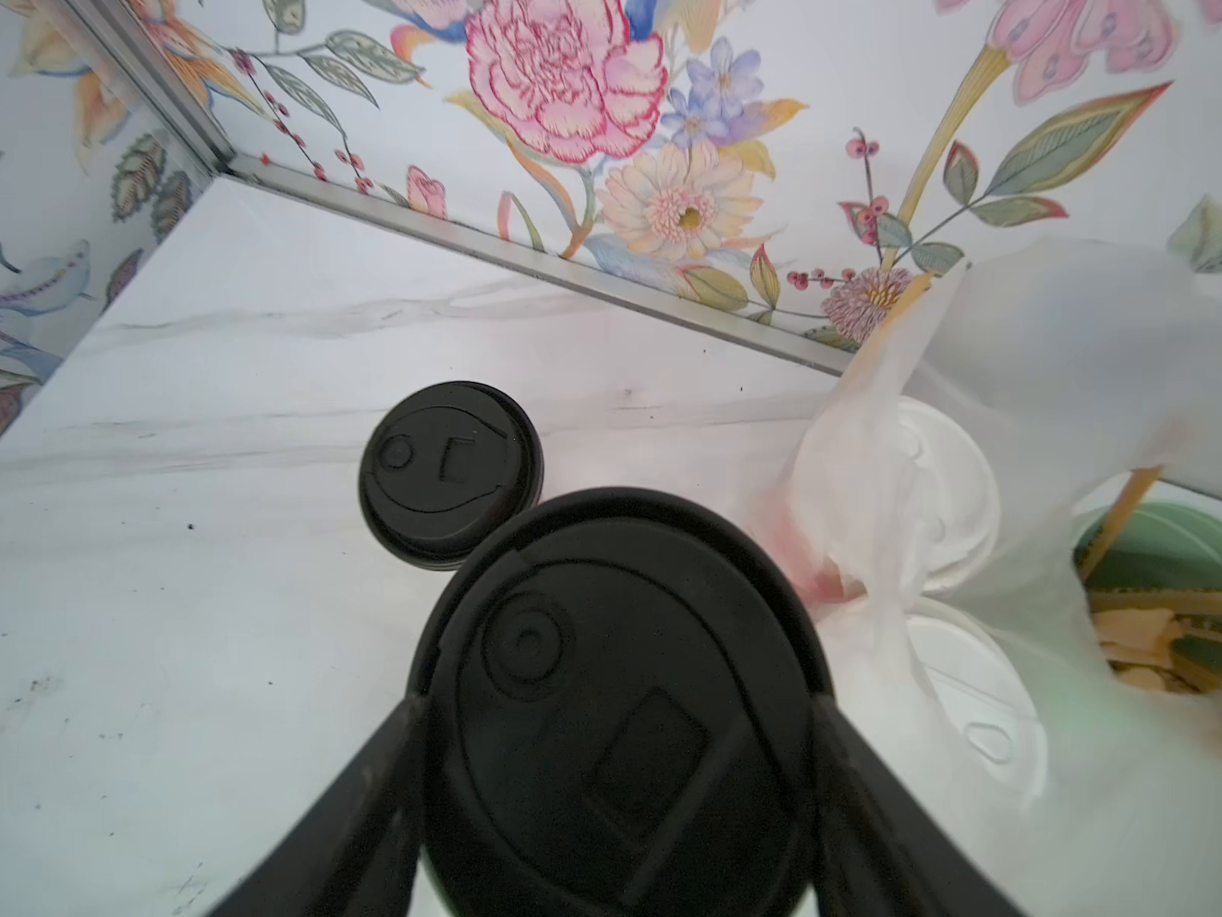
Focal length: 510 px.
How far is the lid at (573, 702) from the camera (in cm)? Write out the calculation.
Physical size ≈ 6.1 cm
Edges: (434, 702), (810, 702)
Size in the image = 810 - 434 = 376 px
Distance from the camera = focal length * physical size / size in the image = 510 * 6.1 / 376 = 8.3 cm
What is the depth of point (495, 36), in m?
0.368
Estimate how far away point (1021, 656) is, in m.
0.197
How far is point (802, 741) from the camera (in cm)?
7.9
